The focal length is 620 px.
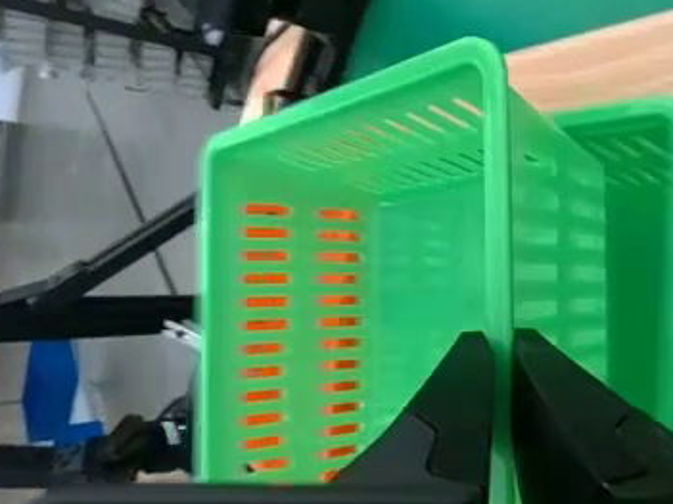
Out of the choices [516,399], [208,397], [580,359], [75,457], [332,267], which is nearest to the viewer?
[516,399]

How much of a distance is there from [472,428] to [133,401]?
158.24 inches

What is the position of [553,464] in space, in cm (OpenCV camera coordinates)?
(2.5, 2.5, 7.0)

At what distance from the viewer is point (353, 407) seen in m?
0.203

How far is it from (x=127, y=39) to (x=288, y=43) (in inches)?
82.18

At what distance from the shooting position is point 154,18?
101.49 inches

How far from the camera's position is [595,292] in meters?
0.146

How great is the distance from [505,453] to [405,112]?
0.080m

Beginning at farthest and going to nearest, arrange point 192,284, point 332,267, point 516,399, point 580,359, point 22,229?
point 22,229, point 192,284, point 332,267, point 580,359, point 516,399

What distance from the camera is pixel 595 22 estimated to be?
1.230 feet

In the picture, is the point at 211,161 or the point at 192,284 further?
the point at 192,284

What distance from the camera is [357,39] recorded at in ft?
1.981

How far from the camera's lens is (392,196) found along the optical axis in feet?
0.656

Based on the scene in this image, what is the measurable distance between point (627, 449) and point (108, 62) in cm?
276.5

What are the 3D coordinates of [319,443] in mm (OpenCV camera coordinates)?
(-5, 60, 198)

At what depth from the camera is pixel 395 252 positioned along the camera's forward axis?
0.199 m

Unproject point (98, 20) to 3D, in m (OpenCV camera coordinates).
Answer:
(-0.863, -0.859, 2.438)

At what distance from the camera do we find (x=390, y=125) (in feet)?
0.487

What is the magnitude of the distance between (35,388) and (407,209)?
404.3cm

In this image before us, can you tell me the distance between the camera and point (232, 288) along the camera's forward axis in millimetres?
189

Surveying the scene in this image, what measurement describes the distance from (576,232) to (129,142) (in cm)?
416.5

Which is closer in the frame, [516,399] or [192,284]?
[516,399]

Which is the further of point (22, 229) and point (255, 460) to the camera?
point (22, 229)
